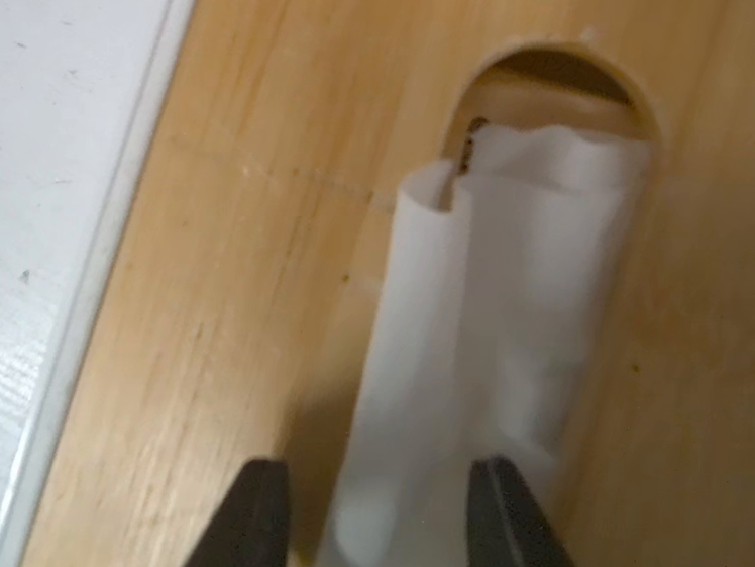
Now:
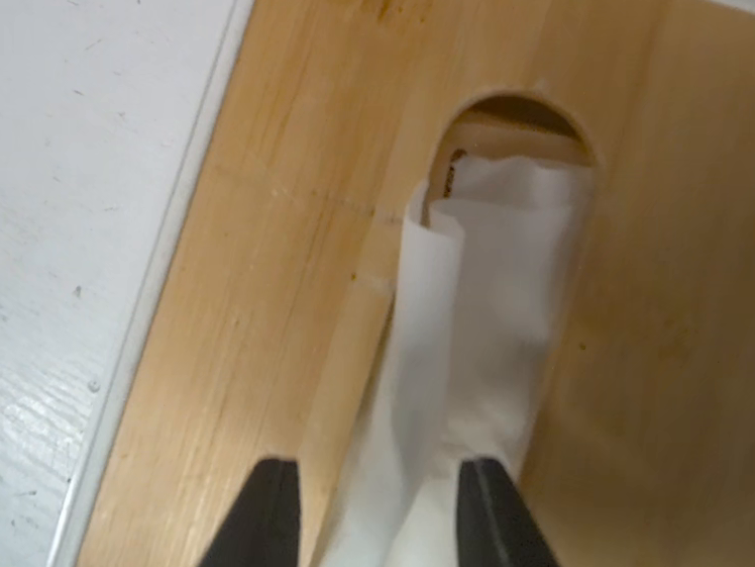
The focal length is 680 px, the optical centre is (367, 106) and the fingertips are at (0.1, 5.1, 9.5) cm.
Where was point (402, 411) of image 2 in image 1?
[403, 440]
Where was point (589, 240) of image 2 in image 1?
[646, 233]
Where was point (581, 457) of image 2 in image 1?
[632, 506]
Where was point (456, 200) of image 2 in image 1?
[475, 177]
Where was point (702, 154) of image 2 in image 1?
out of view
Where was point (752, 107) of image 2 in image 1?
out of view
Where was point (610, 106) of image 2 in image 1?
[676, 63]
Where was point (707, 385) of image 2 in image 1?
out of view
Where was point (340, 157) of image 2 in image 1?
[329, 126]
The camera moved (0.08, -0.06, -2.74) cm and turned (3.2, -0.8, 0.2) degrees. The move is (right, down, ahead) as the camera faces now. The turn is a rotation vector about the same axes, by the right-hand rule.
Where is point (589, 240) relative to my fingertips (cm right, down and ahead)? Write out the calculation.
In image 1: (646, 233)
Lens distortion: small
Without the rotation = (646, 233) rotated by (-3.2, 0.8, -0.2) degrees = (661, 273)
Shift in x = 661 - 589 = 72 px
Pixels from centre = 661 - 367 = 294 px
Depth = (focal length · move right - pixels from centre · move ahead) / shift = (680 · 0.08 - 294 · (-2.74)) / 72 = (54.4 - (-805.56)) / 72 = 859.96 / 72 = 11.9 cm
Right of the camera = (x - centre x) · depth / focal length = (589 - 367) · 11.9 / 680 = 3.9 cm
Down from the camera = (y - centre y) · depth / focal length = (240 - 106) · 11.9 / 680 = 2.3 cm
From the fingertips = (right, down, depth) - fingertips = (3.9, 2.3, 11.9) - (0.1, 5.1, 9.5) = (3.8, -2.8, 2.4) cm
Between the fingers? no
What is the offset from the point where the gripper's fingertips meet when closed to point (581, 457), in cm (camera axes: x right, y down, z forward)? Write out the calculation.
In image 1: (632, 506)
Lens distortion: small
Without the rotation = (632, 506) rotated by (-3.2, 0.8, -0.2) degrees = (654, 560)
Shift in y = 560 - 457 = 103 px
Pixels from centre = 560 - 106 = 454 px
Depth = (focal length · move down - pixels from centre · move ahead) / shift = (680 · (-0.06) - 454 · (-2.74)) / 103 = (-40.8 - (-1243.96)) / 103 = 1203.16 / 103 = 11.7 cm
Right of the camera ≈ 3.7 cm
Down from the camera ≈ 5.6 cm
From the fingertips = (right, down, depth) - fingertips = (3.7, 5.6, 11.7) - (0.1, 5.1, 9.5) = (3.6, 0.5, 2.2) cm
Between the fingers? no
